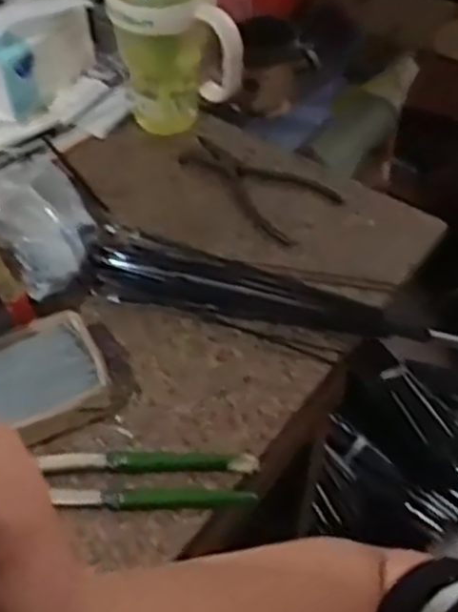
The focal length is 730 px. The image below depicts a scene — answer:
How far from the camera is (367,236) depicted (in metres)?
0.743

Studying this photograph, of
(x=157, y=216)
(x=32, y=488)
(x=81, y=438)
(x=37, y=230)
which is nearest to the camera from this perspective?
(x=32, y=488)

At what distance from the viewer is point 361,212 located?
747 mm

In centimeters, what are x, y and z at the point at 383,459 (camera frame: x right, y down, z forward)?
(25.1, 24.7, 126.1)

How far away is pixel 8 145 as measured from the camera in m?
0.789

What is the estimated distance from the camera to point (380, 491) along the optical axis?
1.254 m

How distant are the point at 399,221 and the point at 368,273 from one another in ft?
0.201

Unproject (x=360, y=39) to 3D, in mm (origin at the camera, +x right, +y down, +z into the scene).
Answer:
(199, -402, 1086)

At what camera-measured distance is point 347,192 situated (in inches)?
30.05

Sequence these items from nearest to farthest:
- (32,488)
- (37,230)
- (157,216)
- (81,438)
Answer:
(32,488) → (81,438) → (37,230) → (157,216)

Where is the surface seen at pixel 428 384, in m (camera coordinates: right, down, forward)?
(0.359, 0.139, 1.387)

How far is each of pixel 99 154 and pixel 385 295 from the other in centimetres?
34.6

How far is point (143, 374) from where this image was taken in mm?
613

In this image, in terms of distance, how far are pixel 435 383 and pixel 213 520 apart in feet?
3.086

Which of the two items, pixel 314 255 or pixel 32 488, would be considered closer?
pixel 32 488

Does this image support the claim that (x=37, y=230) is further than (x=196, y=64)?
No

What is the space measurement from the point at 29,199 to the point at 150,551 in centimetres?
31.5

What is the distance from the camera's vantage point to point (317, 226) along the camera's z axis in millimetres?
754

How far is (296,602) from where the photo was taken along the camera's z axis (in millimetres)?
301

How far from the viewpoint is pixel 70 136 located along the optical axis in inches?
31.76

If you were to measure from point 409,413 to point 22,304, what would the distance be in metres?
0.847

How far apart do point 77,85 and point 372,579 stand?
2.146ft

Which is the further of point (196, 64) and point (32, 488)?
point (196, 64)
